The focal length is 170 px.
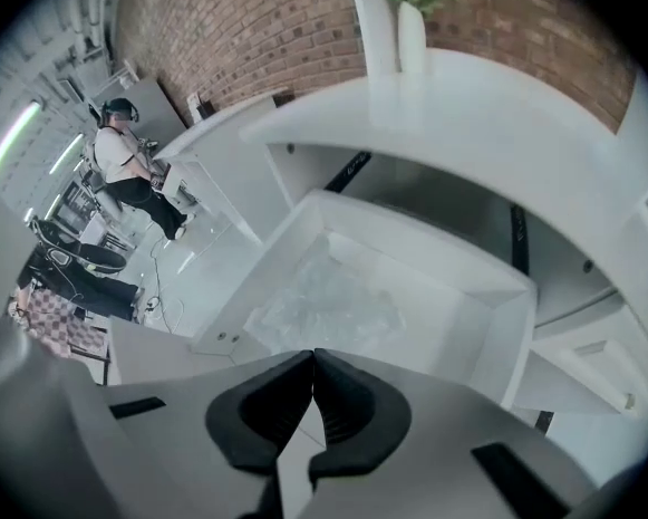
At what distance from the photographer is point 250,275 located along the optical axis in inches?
7.93

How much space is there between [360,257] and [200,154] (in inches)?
27.36

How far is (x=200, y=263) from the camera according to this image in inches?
42.65

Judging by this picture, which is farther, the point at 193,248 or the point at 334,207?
the point at 193,248

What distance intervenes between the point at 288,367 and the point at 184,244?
1736mm

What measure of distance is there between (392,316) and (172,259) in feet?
5.79

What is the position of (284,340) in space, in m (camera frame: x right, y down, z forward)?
(-0.055, 0.117, 0.222)

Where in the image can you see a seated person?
(128, 166)

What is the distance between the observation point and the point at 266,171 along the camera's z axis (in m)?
0.78

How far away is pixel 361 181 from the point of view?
378 millimetres

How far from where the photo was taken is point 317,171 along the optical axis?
0.849 feet

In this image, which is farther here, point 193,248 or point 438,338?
point 193,248

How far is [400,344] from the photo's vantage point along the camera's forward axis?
0.19 metres

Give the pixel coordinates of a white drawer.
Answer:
(509, 329)

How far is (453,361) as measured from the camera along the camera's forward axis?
16.6cm

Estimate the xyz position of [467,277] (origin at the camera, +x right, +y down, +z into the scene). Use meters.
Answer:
(0.184, 0.021, 0.179)

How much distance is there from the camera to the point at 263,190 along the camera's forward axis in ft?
2.71

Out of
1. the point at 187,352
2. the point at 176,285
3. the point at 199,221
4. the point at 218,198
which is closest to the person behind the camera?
the point at 187,352

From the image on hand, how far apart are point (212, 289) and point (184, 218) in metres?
1.08
